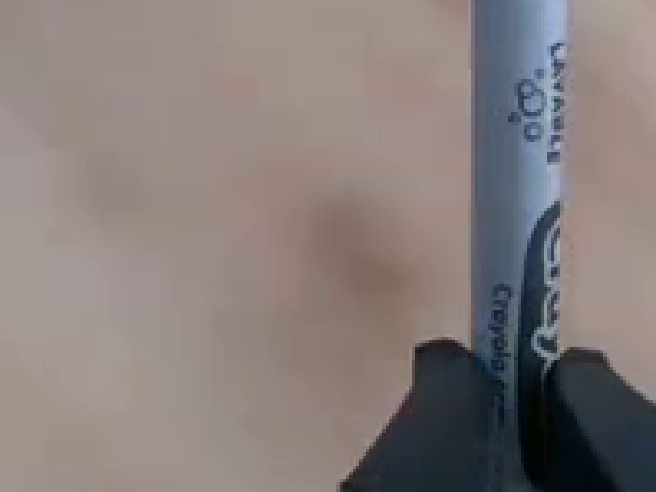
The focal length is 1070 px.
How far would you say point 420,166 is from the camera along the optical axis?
0.274 m

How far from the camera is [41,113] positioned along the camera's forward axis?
0.268 m

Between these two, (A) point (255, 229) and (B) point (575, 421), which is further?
(A) point (255, 229)

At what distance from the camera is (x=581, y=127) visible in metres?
0.278

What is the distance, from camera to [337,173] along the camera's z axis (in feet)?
0.894

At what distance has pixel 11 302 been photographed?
26.4 centimetres

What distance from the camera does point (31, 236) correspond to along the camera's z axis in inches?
10.46

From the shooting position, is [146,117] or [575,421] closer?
[575,421]

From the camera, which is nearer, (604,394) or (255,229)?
(604,394)

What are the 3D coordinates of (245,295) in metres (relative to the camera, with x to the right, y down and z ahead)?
(-0.019, 0.012, 0.268)

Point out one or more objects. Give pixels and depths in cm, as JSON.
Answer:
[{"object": "grey crayon", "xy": [519, 14], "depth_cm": 9.4}]

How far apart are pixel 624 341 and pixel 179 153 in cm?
12.3

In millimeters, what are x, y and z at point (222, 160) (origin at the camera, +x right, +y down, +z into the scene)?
(-25, -21, 271)

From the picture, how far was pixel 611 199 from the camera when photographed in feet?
0.910

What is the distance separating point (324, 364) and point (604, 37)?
11.4cm

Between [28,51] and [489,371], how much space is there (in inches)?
7.87

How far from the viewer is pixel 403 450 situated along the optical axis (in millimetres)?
81

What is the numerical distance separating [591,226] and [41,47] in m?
0.146
